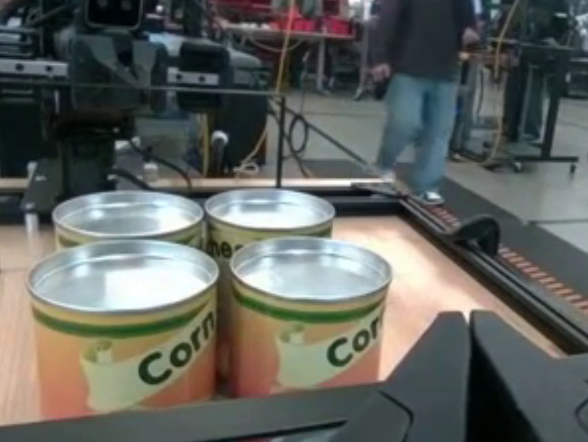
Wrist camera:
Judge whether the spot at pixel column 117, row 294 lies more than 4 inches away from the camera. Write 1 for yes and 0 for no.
1
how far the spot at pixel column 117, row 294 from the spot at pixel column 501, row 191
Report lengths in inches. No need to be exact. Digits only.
175
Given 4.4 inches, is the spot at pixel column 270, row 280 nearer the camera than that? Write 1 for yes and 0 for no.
0
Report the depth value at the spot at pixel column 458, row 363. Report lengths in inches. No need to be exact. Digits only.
3
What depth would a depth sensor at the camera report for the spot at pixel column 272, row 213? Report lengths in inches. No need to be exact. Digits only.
13
